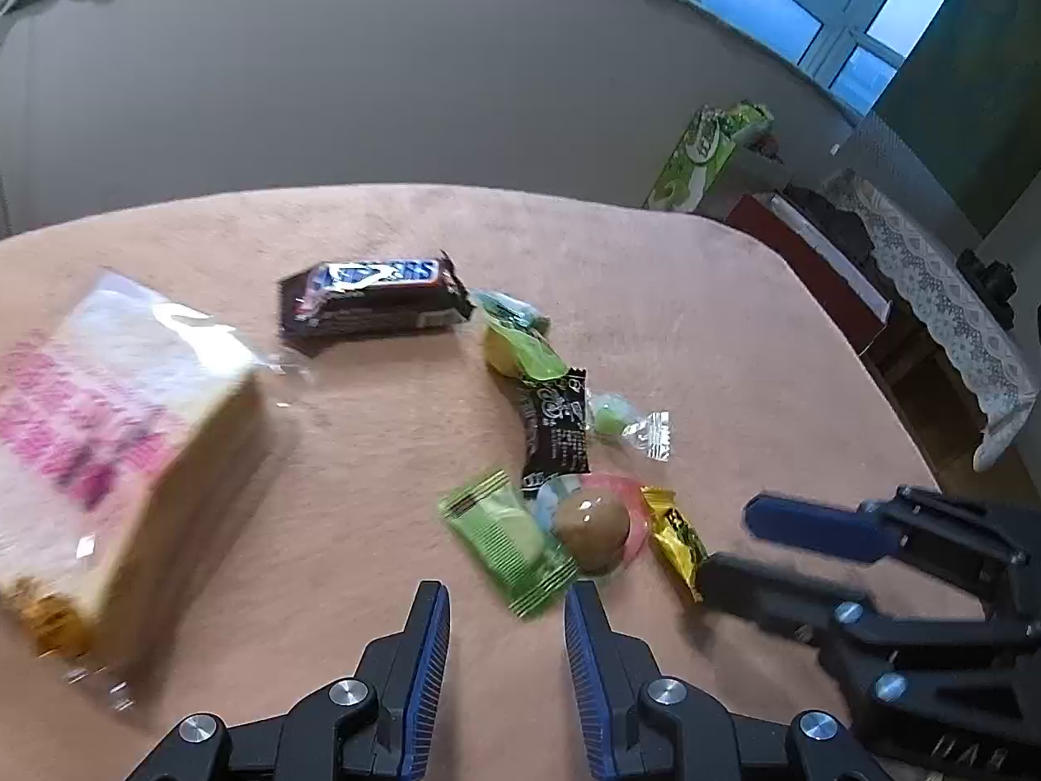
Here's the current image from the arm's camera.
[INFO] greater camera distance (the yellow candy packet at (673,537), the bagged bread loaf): The yellow candy packet.
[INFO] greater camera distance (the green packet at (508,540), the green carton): The green carton.
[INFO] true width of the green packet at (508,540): 2.2 centimetres.
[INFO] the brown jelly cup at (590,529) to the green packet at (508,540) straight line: 2.8 centimetres.
